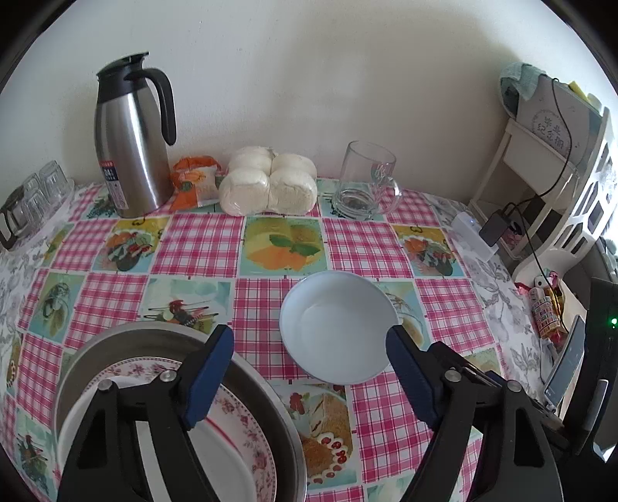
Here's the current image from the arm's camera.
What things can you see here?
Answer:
There are a steel jug, glasses, an orange packet, white wrapped items, a glass mug, a white bowl, a flowered plate, a metal pan and a black gripper.
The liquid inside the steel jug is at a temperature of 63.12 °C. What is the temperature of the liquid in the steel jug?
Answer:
63.12 °C
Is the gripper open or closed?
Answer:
The gripper is open, with its two black fingers spread apart.
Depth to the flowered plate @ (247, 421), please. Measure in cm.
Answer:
Depth: 14.7 cm.
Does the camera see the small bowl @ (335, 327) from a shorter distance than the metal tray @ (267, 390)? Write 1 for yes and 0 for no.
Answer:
0
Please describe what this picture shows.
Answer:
A black robot gripper reaches over a table with a pink checked cloth that holds dishes, a steel jug, a glass mug and some round white items in clear wrapping.
